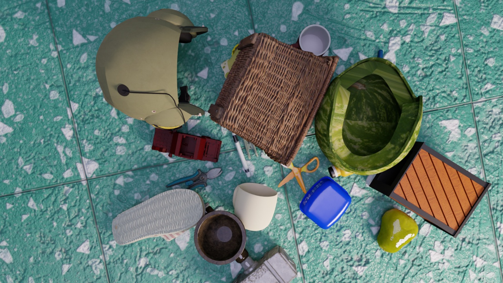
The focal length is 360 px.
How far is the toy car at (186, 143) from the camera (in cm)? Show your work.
Edge pixels: (153, 139), (219, 152)
Real size ≈ 16.7 cm
Apparent size = √((219 - 153)² + (152 - 139)²) = 67 px
Depth = focal length × real size / apparent size = 360 × 16.7 / 67 = 89.7 cm
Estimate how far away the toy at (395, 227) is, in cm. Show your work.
Edge pixels: (407, 214), (383, 249)
Real size ≈ 10.7 cm
Apparent size = √((407 - 383)² + (249 - 214)²) = 42 px
Depth = focal length × real size / apparent size = 360 × 10.7 / 42 = 91.7 cm
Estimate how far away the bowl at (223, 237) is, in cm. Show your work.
Edge pixels: (219, 210), (219, 264)
Real size ≈ 12.7 cm
Apparent size = 264 - 210 = 54 px
Depth = focal length × real size / apparent size = 360 × 12.7 / 54 = 84.7 cm
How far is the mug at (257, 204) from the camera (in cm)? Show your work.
Edge pixels: (254, 183), (254, 231)
Real size ≈ 11.9 cm
Apparent size = 231 - 183 = 48 px
Depth = focal length × real size / apparent size = 360 × 11.9 / 48 = 89.2 cm
